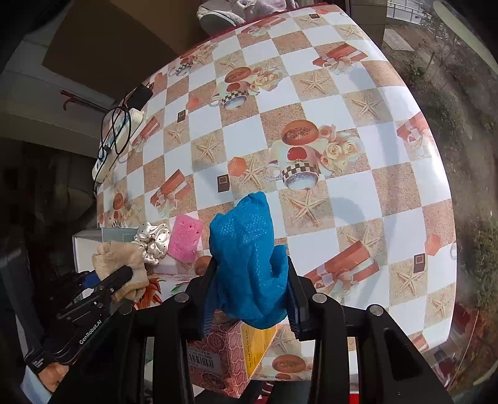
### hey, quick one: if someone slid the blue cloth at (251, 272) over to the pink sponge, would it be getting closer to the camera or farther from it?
farther

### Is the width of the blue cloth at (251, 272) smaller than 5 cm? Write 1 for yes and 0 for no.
1

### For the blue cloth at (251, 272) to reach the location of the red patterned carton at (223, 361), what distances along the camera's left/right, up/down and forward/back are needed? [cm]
left: 2.0 cm, down: 8.0 cm and forward: 2.0 cm

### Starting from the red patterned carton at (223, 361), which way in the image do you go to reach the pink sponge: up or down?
up

